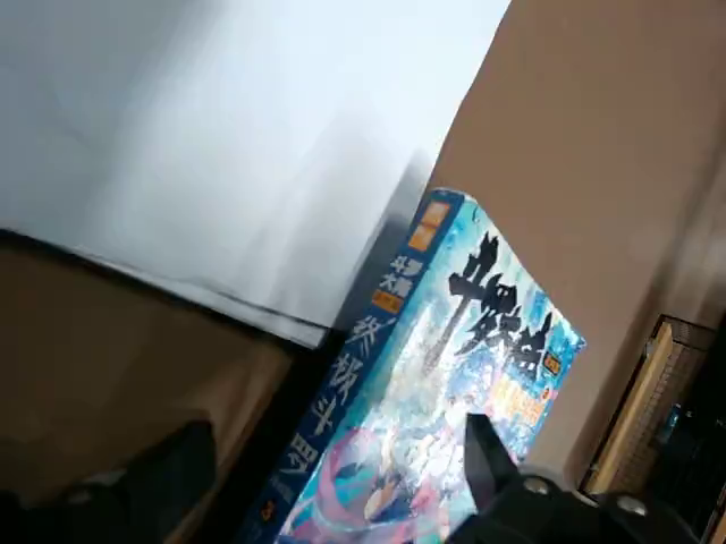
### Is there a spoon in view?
No, there is no spoon in view.

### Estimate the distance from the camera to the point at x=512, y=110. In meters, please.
0.206 m

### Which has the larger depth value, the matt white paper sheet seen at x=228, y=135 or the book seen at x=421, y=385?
The book

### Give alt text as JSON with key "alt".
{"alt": "A robot gripper's view of an illustrated blue book beside a large white sheet-like surface, with a brown background."}

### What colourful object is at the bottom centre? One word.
Book

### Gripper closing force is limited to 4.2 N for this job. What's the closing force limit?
The closing force limit is 4.2 N.

